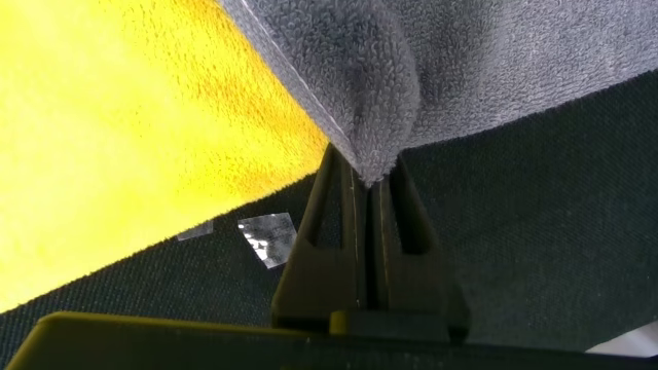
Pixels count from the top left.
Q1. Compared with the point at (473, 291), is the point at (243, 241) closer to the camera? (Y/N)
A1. Y.

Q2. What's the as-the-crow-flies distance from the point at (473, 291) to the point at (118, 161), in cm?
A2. 16.1 centimeters.

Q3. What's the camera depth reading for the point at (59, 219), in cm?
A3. 11.0 centimeters.

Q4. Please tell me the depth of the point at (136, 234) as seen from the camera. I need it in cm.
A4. 11.6 centimeters.

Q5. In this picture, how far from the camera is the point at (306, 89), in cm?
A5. 10.7 centimeters.

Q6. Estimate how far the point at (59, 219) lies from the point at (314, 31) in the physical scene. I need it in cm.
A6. 10.4 centimeters.

